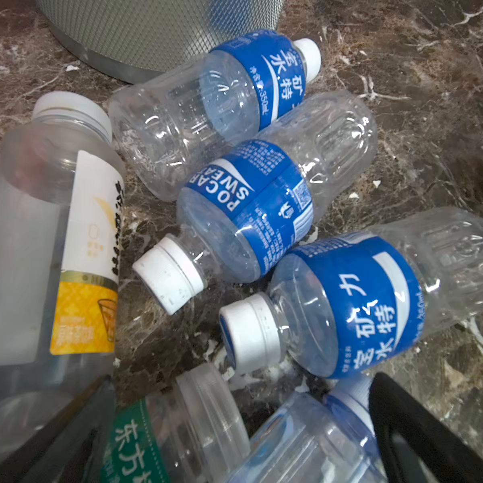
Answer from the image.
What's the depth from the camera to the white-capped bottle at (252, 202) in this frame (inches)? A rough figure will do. 5
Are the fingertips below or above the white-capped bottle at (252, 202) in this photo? Below.
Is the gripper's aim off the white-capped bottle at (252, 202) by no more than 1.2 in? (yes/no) No.
